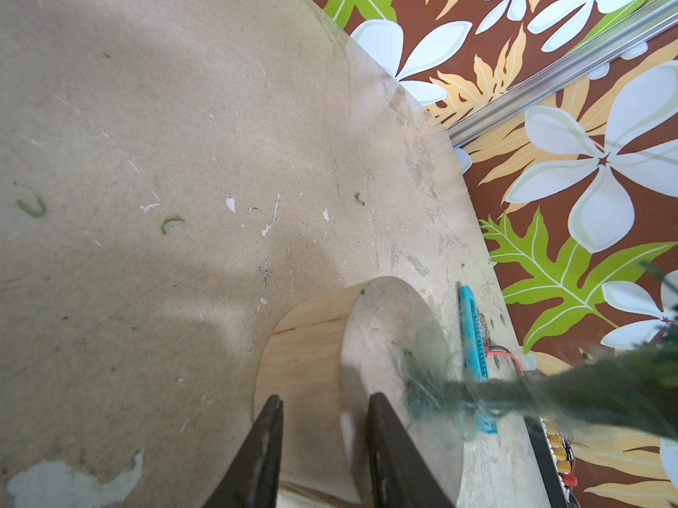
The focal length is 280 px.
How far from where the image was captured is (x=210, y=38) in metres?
0.165

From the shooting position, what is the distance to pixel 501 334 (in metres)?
0.423

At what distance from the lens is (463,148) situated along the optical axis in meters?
0.617

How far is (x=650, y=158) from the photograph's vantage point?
44.2 centimetres

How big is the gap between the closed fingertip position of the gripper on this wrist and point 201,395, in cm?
4.9

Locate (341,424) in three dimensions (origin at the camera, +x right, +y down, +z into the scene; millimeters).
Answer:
(1, 49, 88)

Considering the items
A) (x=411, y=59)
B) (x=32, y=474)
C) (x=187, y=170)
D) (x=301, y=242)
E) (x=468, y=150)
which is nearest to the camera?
(x=32, y=474)

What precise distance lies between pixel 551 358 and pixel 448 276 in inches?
12.94

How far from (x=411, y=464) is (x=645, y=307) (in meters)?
0.571

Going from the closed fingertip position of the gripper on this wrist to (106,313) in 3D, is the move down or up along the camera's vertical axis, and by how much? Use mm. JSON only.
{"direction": "up", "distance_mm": 31}

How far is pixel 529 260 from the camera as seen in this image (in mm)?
535

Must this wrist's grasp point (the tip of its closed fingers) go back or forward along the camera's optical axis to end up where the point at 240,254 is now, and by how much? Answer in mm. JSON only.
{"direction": "forward", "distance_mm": 42}

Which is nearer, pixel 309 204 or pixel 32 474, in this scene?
pixel 32 474

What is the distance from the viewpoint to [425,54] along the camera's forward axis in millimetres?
412

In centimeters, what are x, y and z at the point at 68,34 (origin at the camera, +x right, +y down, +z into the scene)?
(-10.9, -8.2, 10.7)

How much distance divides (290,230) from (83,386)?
110mm

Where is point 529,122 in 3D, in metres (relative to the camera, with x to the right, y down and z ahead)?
(0.350, -0.227, 0.543)

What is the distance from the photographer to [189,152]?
13.3cm

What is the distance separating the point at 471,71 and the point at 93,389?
572 mm

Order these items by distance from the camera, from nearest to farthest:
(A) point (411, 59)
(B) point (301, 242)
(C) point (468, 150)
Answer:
(B) point (301, 242) < (A) point (411, 59) < (C) point (468, 150)

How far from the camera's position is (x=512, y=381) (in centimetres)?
10.9

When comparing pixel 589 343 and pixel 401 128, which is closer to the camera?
pixel 401 128

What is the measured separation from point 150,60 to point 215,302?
0.372ft

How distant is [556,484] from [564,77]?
56.9cm

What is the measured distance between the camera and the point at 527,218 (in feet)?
1.764

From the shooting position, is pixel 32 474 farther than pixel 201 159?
No

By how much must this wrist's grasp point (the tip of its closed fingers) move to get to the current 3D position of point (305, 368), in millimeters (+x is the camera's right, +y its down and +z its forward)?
(-8, -9, 11)
